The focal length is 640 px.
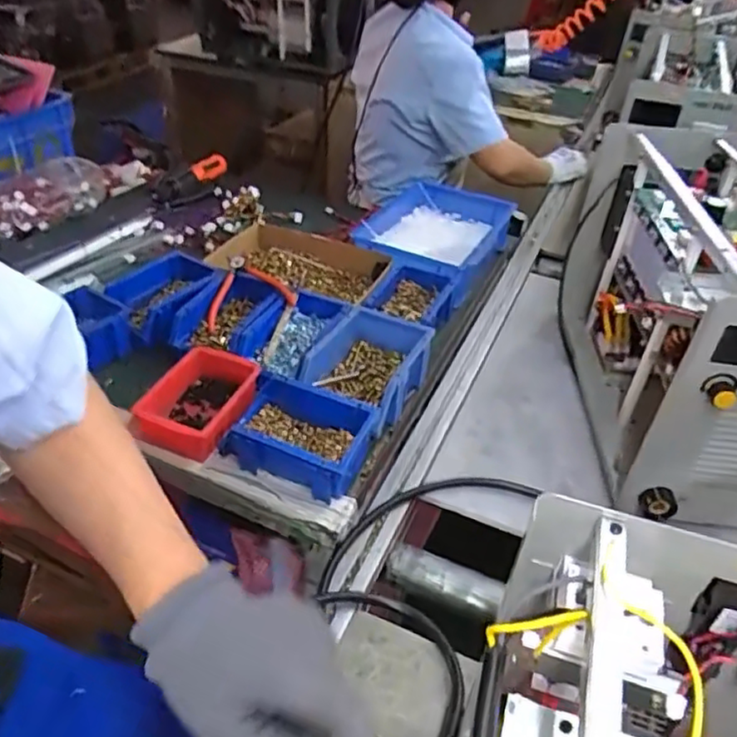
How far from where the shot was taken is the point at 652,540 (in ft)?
1.223

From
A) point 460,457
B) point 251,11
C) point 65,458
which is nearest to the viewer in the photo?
point 65,458

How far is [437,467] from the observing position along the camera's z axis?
824 mm

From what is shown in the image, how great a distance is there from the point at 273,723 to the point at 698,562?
9.90 inches

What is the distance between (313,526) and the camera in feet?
2.270

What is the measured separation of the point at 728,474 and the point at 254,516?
0.520m

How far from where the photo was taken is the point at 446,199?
1226 millimetres

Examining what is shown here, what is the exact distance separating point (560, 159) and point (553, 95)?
585 millimetres

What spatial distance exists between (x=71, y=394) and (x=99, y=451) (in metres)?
0.040

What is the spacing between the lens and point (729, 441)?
0.654 m

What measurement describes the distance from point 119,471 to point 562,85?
205.0 cm

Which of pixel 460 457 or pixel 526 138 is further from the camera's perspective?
pixel 526 138

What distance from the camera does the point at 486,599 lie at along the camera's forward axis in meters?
0.690

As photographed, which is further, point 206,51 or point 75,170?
point 206,51

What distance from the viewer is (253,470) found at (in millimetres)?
746

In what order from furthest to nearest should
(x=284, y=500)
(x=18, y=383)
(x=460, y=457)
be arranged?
(x=460, y=457), (x=284, y=500), (x=18, y=383)

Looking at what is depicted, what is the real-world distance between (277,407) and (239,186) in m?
0.693

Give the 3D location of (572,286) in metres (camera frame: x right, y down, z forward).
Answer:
(0.341, -0.137, 1.069)

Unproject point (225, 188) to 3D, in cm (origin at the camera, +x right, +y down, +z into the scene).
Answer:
(-29.5, -37.1, 131.9)

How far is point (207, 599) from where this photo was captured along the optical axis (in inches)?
14.11

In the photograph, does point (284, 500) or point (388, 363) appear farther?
point (388, 363)

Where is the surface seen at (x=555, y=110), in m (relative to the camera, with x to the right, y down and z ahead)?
(0.570, -0.788, 1.955)

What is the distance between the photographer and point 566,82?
2.022 metres
